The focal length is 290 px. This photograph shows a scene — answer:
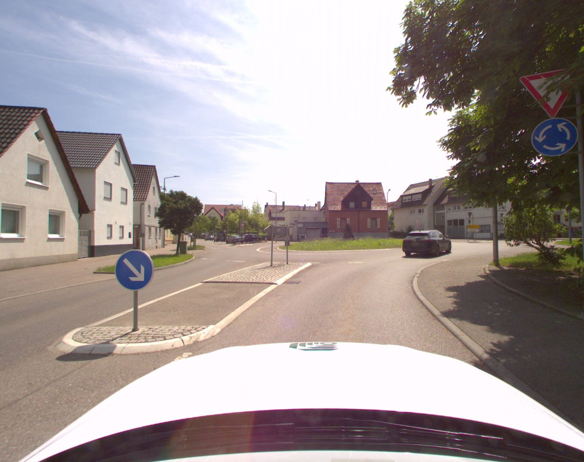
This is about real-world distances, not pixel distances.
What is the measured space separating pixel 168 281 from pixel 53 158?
11897 millimetres

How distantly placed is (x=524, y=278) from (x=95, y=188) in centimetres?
2352

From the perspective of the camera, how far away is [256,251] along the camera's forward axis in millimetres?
24906

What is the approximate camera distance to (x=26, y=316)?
587 cm

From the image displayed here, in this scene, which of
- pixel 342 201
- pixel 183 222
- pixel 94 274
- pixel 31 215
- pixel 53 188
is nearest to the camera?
pixel 94 274

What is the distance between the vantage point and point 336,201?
4664 centimetres

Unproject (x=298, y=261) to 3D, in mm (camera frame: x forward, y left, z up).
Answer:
(13907, -374, -1453)

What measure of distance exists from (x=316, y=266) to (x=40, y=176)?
1470cm

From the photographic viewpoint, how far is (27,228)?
46.9 feet

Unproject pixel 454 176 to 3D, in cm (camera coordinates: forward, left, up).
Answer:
(844, -489, 161)

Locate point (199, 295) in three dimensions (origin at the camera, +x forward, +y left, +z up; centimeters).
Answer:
(725, 220, -155)

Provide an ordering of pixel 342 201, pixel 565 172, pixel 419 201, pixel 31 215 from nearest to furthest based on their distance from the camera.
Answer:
pixel 565 172 < pixel 31 215 < pixel 342 201 < pixel 419 201

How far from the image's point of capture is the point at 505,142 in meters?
5.73

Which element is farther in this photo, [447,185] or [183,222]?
[183,222]

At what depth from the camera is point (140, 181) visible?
30.5 m

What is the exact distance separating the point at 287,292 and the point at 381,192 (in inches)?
1728

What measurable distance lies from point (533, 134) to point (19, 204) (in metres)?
18.5

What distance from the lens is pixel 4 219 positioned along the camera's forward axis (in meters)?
13.5

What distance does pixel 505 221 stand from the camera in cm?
955

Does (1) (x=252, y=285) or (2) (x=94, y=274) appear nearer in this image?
(1) (x=252, y=285)

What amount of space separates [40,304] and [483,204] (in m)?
11.8

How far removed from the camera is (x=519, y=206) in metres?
8.62

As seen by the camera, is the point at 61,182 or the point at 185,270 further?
the point at 61,182
